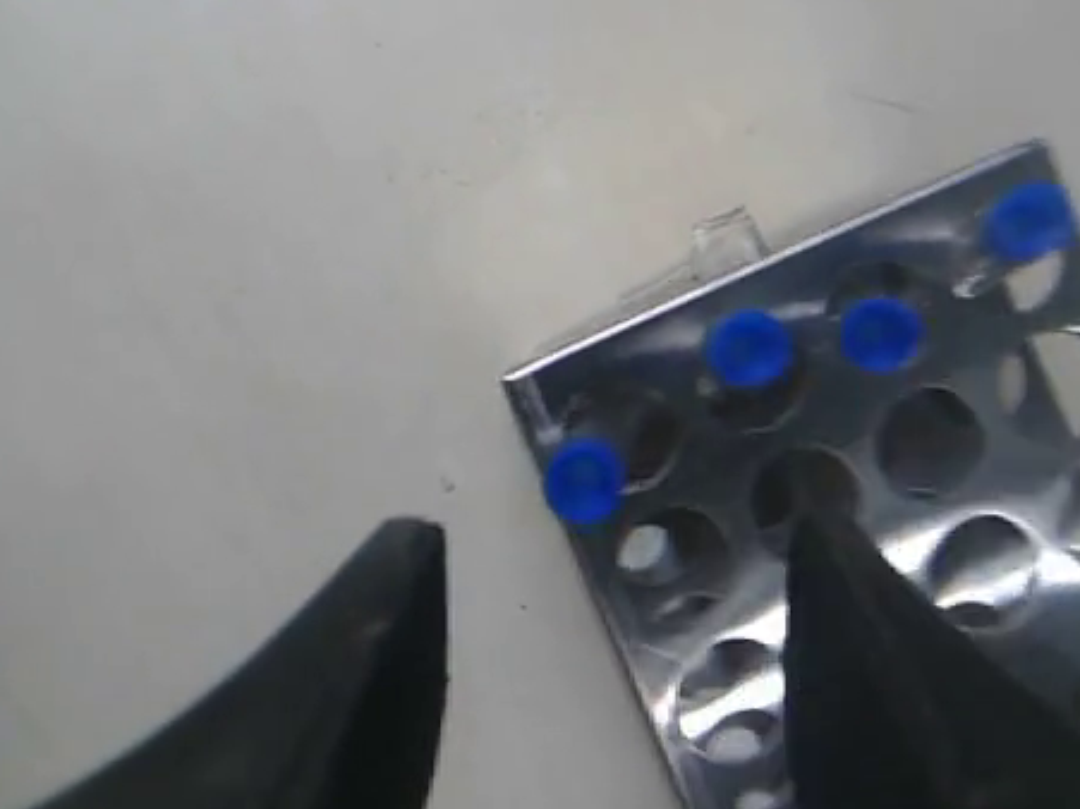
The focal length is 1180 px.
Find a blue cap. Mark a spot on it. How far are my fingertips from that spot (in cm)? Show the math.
Where the fingertips would meet: at (621, 601), depth ≈ 12.0 cm
Blue cap: at (1030, 223), depth ≈ 18.5 cm
Forward = object depth - fingertip depth = 18.5 - 12.0 = 6.5 cm
Right of the fingertips ≈ 6.4 cm
Down from the fingertips ≈ -4.2 cm
Total distance = √(forward² + right² + down²) = √(6.5² + 6.4² + (-4.2)²) = 10.0 cm
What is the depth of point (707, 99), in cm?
30.3
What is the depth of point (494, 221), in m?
0.295
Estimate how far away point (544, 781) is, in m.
0.288
